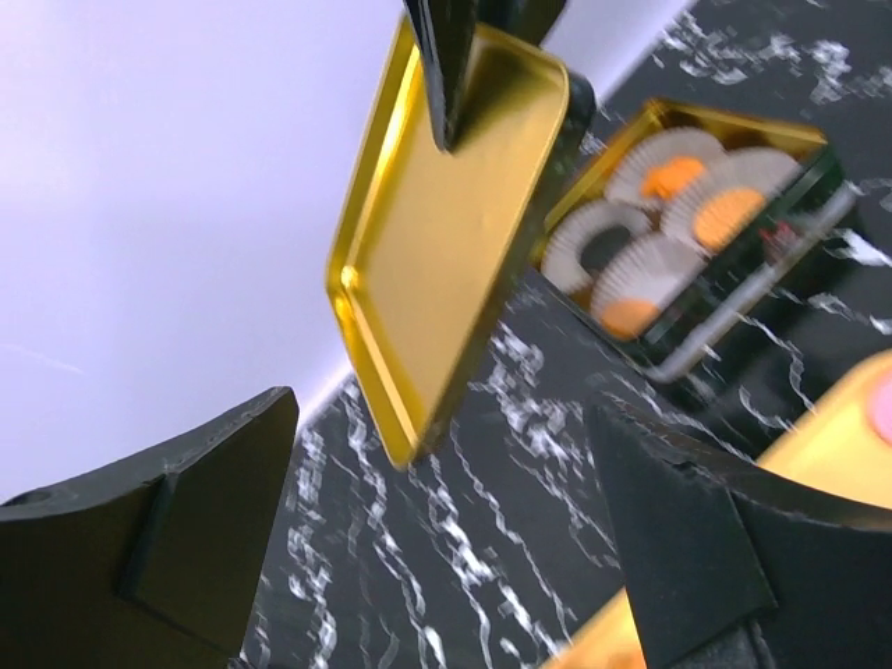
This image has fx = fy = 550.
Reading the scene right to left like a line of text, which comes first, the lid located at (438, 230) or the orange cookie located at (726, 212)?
The orange cookie.
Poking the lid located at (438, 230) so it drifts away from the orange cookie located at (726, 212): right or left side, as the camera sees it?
Right.
